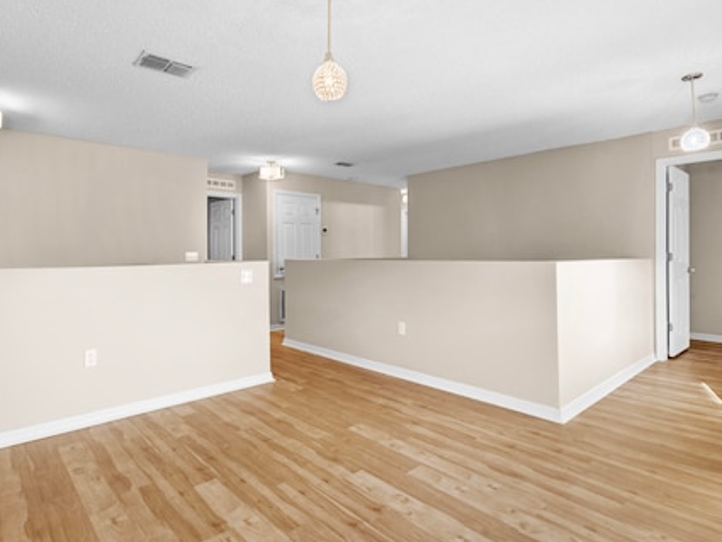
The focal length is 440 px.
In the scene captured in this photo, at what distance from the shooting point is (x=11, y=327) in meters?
2.75

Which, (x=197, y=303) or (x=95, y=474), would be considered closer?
(x=95, y=474)

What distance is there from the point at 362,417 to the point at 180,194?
153 inches

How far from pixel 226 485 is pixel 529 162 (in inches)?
203

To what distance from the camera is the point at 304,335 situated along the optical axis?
5.36 metres

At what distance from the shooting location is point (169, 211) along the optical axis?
546 cm

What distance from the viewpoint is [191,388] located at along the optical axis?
355 centimetres

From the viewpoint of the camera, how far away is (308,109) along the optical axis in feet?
12.9

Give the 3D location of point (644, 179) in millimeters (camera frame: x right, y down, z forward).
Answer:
(3036, -996, 4863)

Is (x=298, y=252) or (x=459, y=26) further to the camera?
(x=298, y=252)

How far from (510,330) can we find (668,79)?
2.23 m

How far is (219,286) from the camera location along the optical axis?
375 centimetres

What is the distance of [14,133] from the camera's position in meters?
4.34

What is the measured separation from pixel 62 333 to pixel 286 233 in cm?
421

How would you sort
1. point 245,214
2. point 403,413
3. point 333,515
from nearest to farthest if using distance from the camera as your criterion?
point 333,515 → point 403,413 → point 245,214

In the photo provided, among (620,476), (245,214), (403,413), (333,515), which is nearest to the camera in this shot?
(333,515)

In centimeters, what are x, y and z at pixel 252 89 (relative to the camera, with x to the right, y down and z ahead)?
(-87, -144, 340)

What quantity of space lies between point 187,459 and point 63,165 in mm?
3819

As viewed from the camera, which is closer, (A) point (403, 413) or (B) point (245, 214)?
(A) point (403, 413)

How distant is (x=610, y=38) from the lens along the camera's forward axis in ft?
8.92

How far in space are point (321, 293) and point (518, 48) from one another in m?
3.18

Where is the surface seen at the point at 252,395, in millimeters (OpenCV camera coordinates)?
(-928, 1040, 3694)

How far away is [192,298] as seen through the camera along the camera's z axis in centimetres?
358
